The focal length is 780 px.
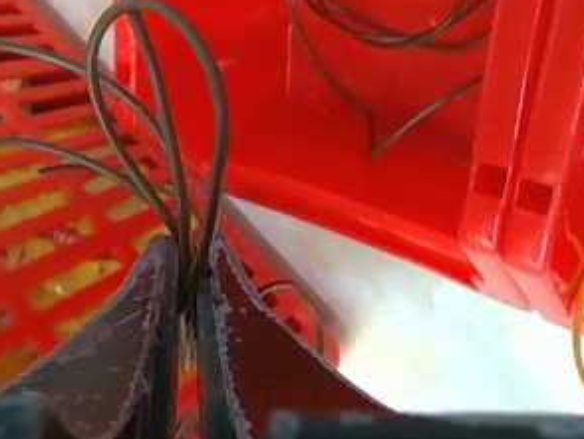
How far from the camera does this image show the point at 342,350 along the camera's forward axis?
12.48 inches

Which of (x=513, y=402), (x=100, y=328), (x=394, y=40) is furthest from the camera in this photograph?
(x=513, y=402)

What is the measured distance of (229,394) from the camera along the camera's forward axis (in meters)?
0.08

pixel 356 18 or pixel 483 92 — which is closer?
pixel 483 92

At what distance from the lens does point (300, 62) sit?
273 millimetres

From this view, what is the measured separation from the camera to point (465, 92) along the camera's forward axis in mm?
243

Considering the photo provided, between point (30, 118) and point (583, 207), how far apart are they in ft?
0.65

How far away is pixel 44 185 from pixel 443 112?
138 millimetres

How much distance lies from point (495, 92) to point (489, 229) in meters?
0.03

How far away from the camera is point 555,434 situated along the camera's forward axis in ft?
0.12

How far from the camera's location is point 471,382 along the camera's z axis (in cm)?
28.7

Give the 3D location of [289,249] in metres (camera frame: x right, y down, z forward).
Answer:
(-0.002, 0.011, 0.314)

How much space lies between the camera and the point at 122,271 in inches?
10.40

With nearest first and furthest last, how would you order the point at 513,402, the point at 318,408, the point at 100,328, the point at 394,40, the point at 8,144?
the point at 318,408
the point at 100,328
the point at 394,40
the point at 8,144
the point at 513,402

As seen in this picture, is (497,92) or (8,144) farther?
(8,144)

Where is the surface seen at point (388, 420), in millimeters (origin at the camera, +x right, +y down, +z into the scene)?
(4, 9, 35)

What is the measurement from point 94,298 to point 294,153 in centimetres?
8.1

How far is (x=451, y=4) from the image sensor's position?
0.777 feet

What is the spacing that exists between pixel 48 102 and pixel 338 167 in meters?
0.13

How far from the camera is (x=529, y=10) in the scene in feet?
0.50

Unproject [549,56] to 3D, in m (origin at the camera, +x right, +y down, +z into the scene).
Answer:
(0.049, -0.032, 0.153)

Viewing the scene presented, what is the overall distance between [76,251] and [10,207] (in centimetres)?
2.7
